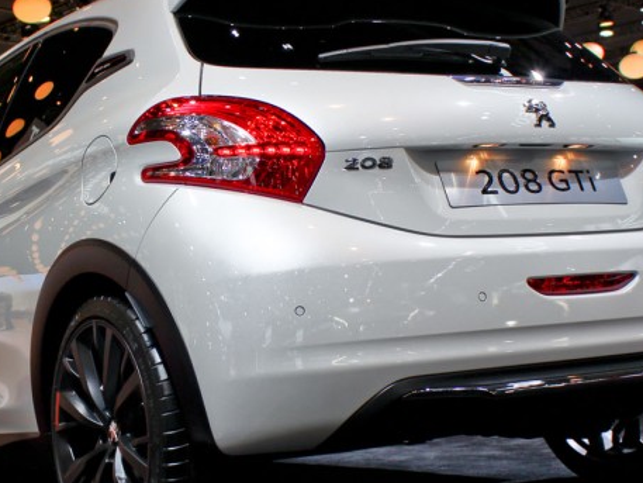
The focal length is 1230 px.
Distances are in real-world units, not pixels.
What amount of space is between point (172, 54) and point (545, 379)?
3.80ft

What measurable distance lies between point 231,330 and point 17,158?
1192 mm

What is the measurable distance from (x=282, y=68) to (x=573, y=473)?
2057 millimetres

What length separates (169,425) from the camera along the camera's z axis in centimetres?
275

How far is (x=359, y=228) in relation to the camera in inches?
107

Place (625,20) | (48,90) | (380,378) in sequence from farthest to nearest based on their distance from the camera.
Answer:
(625,20) > (48,90) > (380,378)

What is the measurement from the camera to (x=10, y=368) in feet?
11.2

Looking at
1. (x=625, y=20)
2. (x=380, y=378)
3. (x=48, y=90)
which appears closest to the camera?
(x=380, y=378)

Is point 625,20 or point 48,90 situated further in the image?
point 625,20

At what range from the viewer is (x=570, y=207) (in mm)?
2983

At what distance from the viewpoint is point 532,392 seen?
2796mm

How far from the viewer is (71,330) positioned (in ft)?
10.2

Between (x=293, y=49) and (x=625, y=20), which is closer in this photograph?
(x=293, y=49)

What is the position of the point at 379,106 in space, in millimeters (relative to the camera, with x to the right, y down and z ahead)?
(130, -308, 2856)

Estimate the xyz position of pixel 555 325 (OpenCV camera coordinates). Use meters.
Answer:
(0.53, 0.19, 2.86)

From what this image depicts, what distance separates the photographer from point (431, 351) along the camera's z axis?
107 inches

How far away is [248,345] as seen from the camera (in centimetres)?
260

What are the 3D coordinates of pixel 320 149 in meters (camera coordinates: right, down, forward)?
(0.00, -0.20, 2.75)

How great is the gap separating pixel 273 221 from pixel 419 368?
0.45 metres

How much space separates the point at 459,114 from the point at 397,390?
67 cm

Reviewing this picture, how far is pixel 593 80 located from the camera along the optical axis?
10.7 feet

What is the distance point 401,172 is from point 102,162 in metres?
0.75
